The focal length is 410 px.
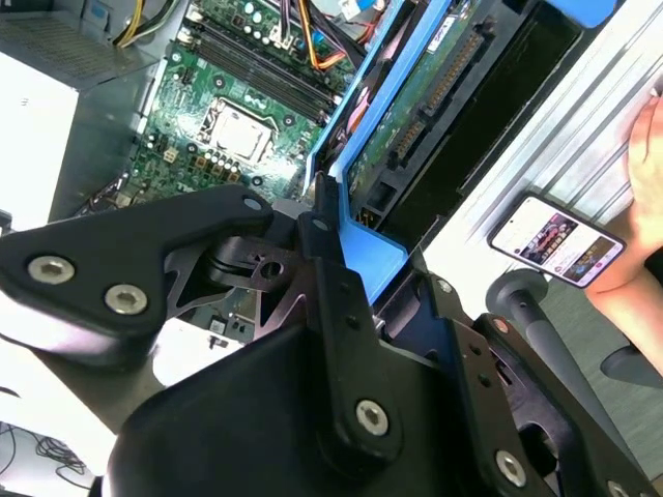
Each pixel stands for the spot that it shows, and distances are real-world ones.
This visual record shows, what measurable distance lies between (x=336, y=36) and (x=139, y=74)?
175 millimetres

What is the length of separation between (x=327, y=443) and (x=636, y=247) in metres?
0.59

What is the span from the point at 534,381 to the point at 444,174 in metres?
0.07

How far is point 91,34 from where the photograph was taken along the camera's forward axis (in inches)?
14.20

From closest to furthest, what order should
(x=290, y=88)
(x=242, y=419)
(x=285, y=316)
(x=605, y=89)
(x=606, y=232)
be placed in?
(x=242, y=419) < (x=285, y=316) < (x=290, y=88) < (x=605, y=89) < (x=606, y=232)

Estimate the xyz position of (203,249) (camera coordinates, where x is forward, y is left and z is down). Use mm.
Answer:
(94, 29, 1)

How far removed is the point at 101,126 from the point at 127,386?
322 millimetres

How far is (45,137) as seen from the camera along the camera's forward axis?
27.5cm

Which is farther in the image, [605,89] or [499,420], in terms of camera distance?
[605,89]

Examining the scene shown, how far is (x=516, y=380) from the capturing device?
10.4cm

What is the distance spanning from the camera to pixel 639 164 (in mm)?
428

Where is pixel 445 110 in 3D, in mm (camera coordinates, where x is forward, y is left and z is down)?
(124, -35, -41)

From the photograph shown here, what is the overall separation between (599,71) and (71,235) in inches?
19.18

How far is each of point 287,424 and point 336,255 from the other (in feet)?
0.17

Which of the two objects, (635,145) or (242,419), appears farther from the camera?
(635,145)

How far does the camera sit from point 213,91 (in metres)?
0.39

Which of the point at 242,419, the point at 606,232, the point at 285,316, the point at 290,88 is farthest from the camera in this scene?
the point at 606,232

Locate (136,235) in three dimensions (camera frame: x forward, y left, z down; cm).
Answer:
(7.9, 3.7, -0.2)

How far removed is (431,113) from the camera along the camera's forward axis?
12.6 cm

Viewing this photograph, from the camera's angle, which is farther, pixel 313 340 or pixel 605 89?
pixel 605 89

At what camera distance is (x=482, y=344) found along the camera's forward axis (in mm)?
97

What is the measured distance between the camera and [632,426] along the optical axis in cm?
206.1

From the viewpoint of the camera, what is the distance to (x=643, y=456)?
220.0 centimetres
